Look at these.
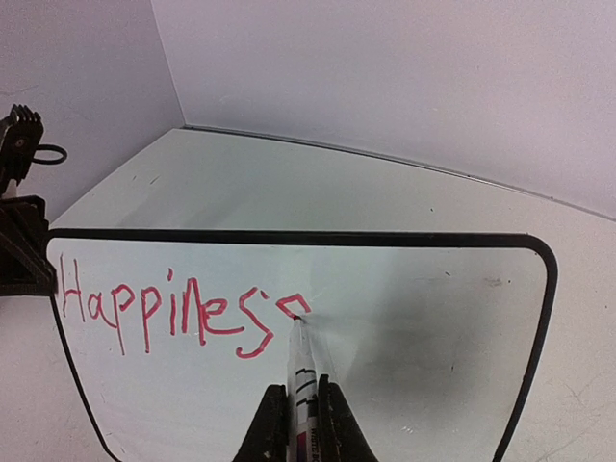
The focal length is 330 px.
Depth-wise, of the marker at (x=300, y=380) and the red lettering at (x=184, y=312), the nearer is the marker.
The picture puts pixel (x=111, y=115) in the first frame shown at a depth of 63 centimetres.
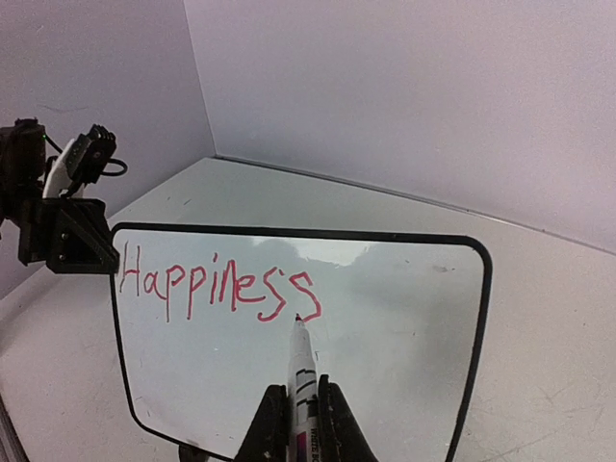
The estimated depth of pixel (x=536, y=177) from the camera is 46 centimetres.
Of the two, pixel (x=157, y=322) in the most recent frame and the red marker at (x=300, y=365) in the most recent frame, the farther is pixel (x=157, y=322) in the most recent frame.
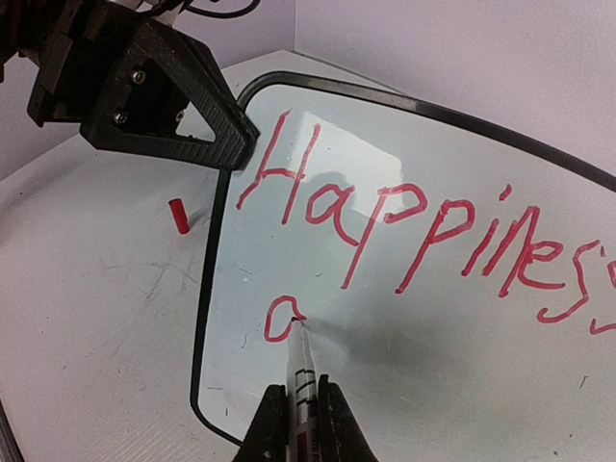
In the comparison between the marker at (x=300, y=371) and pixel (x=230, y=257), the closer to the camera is the marker at (x=300, y=371).
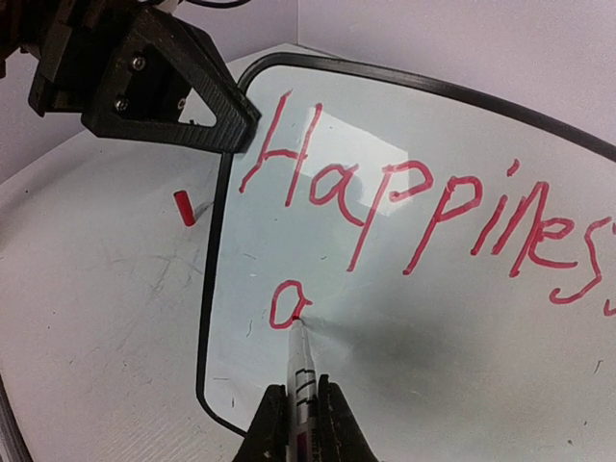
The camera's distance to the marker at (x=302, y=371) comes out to 10 centimetres.
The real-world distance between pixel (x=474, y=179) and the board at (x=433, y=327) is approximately 6 centimetres.
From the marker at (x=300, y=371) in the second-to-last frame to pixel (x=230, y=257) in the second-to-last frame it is 7 centimetres.
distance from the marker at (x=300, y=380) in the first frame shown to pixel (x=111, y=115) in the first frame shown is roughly 75 centimetres
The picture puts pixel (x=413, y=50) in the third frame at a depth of 53 centimetres.
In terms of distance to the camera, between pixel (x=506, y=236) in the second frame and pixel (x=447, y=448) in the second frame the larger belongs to pixel (x=506, y=236) in the second frame.
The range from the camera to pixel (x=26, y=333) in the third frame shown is 23 centimetres.
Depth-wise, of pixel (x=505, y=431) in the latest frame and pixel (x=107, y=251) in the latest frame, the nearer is pixel (x=505, y=431) in the latest frame.
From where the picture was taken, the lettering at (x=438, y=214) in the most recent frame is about 11 centimetres away.
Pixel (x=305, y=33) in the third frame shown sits 68 centimetres from the camera.
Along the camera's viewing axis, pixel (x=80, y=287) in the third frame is 27 centimetres out.
